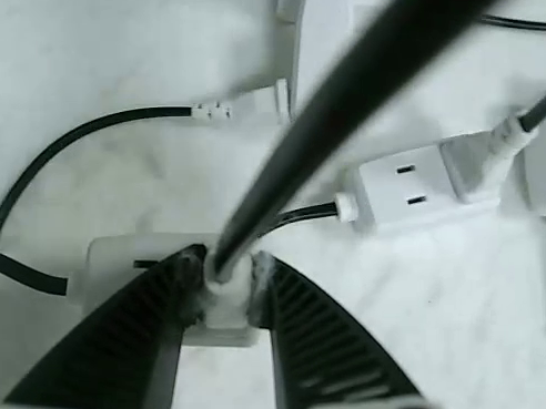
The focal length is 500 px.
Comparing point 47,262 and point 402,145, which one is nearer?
point 47,262

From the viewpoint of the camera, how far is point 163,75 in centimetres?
20.6

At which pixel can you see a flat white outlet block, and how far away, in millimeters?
(123, 263), 132 millimeters

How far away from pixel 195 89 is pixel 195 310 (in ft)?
0.368

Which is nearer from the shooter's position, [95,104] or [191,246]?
[191,246]

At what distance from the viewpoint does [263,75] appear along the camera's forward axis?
21.0 cm

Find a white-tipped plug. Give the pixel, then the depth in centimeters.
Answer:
(220, 110), 19.1 centimeters

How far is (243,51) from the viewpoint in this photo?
0.697 ft

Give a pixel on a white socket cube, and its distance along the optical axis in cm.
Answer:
[408,185], 17.9 cm

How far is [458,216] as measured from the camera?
0.594 feet

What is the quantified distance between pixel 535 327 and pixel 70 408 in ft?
0.560

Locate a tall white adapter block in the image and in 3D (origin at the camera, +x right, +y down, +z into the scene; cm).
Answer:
(331, 34), at (2.1, -6.0, 17.8)

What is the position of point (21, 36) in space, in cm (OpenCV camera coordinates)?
(-10.5, -7.1, 20.6)

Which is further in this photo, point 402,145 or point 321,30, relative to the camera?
point 402,145

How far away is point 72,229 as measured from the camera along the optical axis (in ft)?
0.609

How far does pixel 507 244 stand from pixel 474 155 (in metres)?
0.051

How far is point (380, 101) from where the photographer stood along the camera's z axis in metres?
0.044

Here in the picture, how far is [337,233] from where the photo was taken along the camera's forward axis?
19.4cm

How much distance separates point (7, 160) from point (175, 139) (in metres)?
0.065

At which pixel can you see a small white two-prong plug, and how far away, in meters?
(224, 300), 0.121 meters

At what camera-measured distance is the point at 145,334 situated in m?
0.101

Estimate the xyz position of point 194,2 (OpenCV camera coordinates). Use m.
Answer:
(-0.034, -0.088, 0.217)

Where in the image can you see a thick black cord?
(386, 58)
